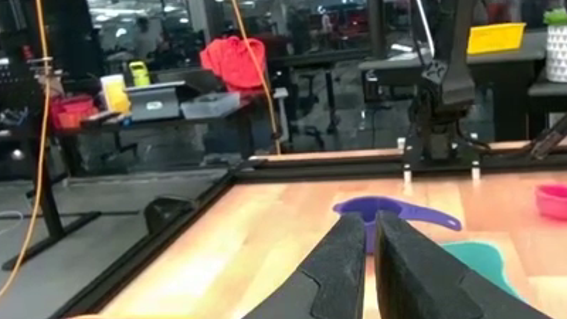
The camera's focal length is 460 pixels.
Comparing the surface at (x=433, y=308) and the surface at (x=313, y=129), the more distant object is the surface at (x=313, y=129).
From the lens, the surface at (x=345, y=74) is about 3639 millimeters away.
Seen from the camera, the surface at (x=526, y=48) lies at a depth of 1048 millimeters.
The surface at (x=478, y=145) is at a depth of 742 millimeters.
